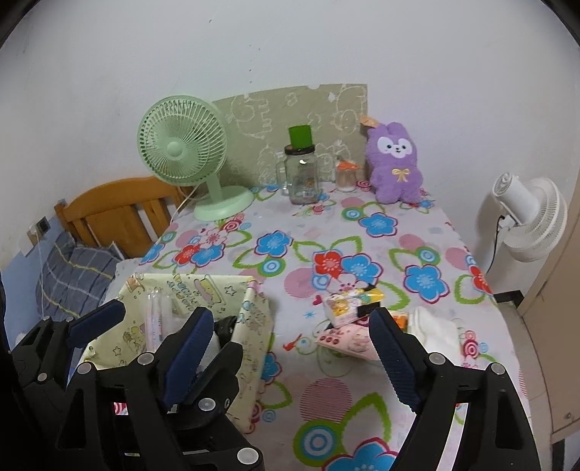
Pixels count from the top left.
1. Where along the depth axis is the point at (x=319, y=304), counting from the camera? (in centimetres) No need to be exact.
~33 cm
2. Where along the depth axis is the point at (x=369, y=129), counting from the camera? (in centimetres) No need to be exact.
~55 cm
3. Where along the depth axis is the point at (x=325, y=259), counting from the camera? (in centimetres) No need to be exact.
~40 cm
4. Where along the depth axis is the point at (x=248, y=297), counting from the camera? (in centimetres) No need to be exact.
~23 cm
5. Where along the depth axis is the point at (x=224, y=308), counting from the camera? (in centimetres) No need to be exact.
~28 cm
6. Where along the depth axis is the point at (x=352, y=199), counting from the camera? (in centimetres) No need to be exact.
~56 cm
